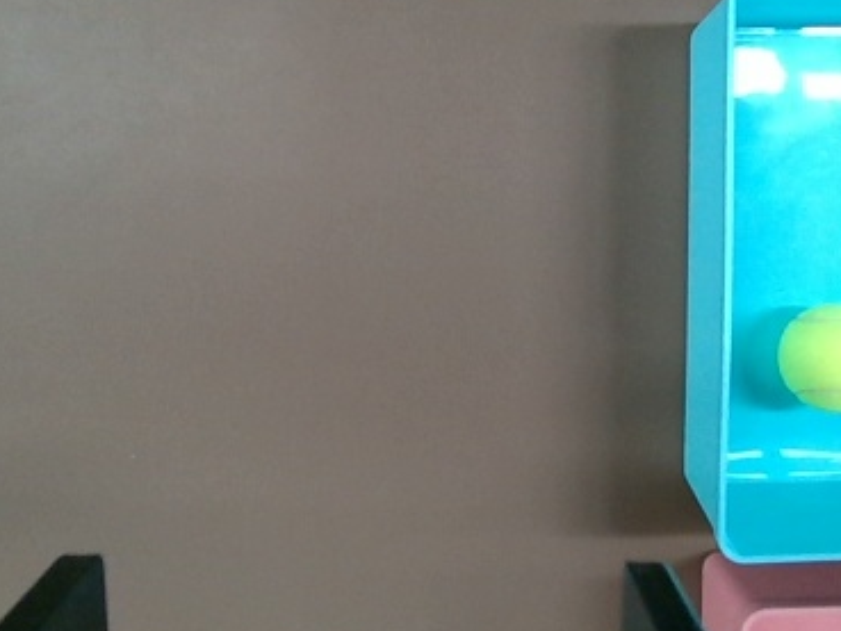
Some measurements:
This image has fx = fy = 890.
The gripper's remaining advance to be level with the yellow-green tennis ball at (837,354) is 35 cm.
Relative to the end effector, the yellow-green tennis ball at (837,354) falls on the right.
